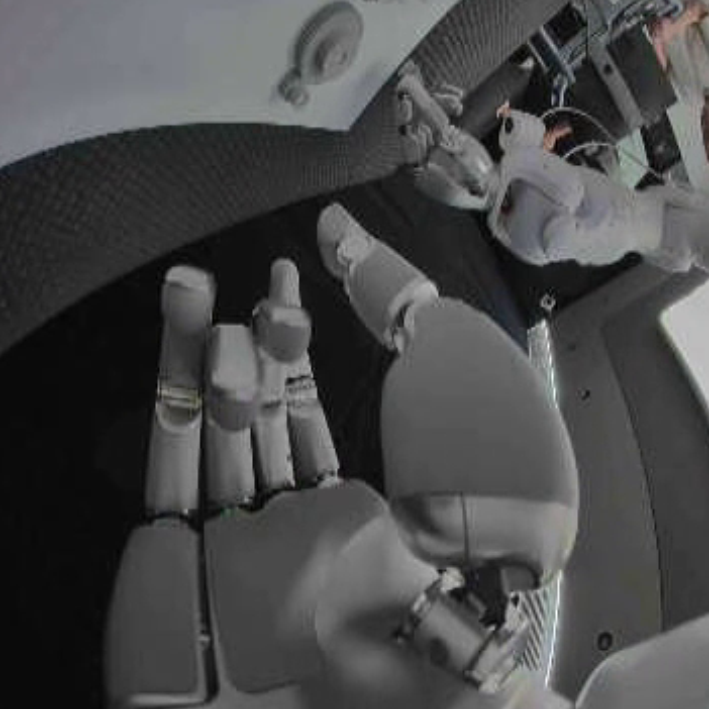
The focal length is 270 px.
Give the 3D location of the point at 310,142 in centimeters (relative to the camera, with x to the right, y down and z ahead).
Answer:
(-5.2, -20.4, 28.6)

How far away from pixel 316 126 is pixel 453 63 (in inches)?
11.28

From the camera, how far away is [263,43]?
4.80 inches

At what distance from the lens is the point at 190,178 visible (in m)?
0.18

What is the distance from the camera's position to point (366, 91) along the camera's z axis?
26.3 centimetres

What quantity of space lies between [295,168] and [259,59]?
0.19 metres

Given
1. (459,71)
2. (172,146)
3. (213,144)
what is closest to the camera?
(172,146)

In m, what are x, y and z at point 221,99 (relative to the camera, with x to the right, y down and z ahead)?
(-0.090, -0.137, 0.138)

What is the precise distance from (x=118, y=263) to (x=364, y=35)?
27.6 centimetres

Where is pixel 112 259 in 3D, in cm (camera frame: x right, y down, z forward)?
(-20.9, -6.1, 17.2)

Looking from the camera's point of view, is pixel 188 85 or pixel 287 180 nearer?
pixel 188 85

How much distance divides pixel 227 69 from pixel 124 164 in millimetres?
83

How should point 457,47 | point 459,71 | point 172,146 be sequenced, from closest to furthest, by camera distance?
point 172,146 → point 457,47 → point 459,71

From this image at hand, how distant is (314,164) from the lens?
13.87 inches

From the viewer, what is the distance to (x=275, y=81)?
161 millimetres

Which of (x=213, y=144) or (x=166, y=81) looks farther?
(x=213, y=144)

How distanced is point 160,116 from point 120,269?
0.14 metres

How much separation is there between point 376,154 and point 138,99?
1.657 feet

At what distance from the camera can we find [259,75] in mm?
144

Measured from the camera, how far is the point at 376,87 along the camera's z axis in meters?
0.27

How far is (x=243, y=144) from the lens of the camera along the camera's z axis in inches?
7.93

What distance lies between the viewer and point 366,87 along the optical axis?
0.836ft
